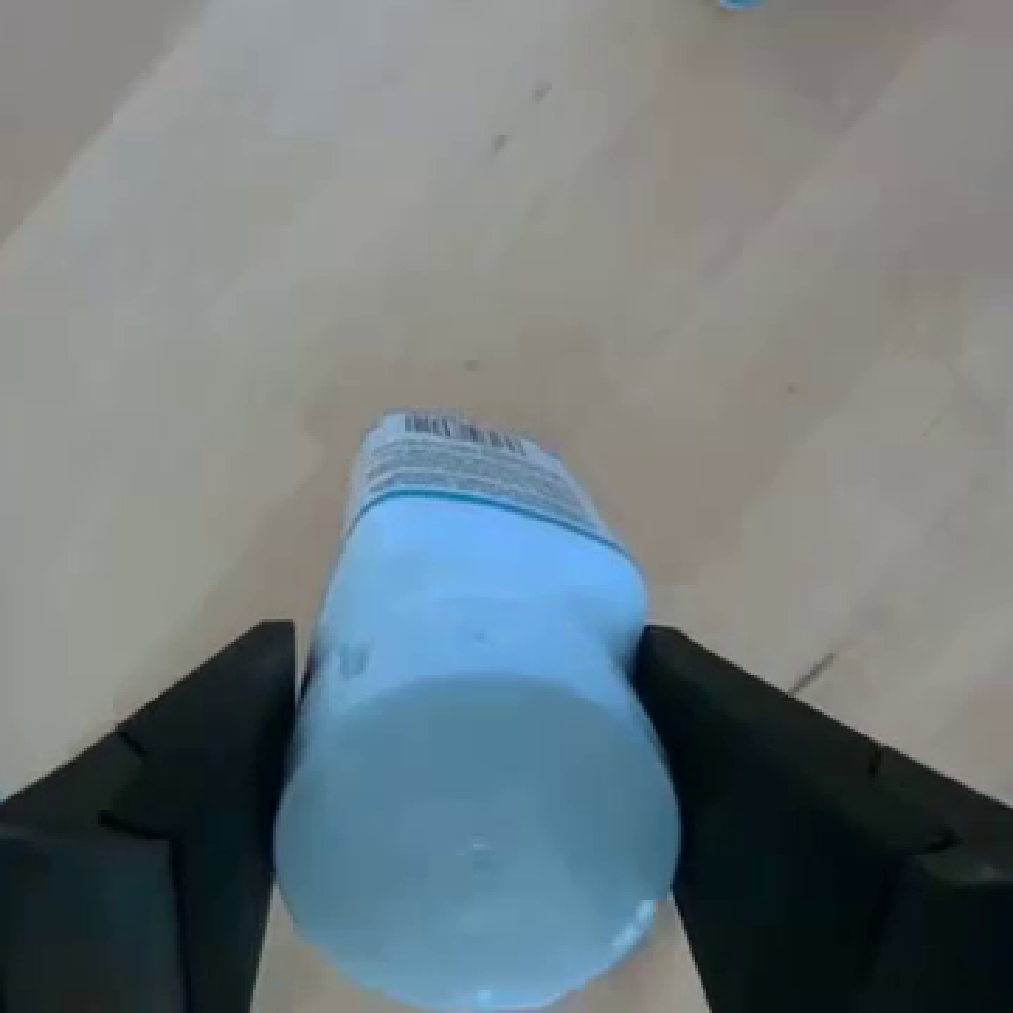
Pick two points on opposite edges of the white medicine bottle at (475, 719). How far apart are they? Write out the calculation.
Physical size ~ 3.6 cm
Edges: (306, 684), (664, 759)
Apparent size = sqrt((664 - 306)**2 + (759 - 684)**2) = 366 px
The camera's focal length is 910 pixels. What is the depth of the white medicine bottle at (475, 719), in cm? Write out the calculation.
Distance = focal length * physical size / apparent size = 910 * 3.6 / 366 = 9.0 cm
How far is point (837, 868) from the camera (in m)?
0.064
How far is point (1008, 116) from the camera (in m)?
0.241
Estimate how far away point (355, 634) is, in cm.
9.6
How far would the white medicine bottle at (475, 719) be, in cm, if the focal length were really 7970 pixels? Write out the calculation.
Distance = focal length * physical size / apparent size = 7970 * 3.6 / 366 = 78.4 cm
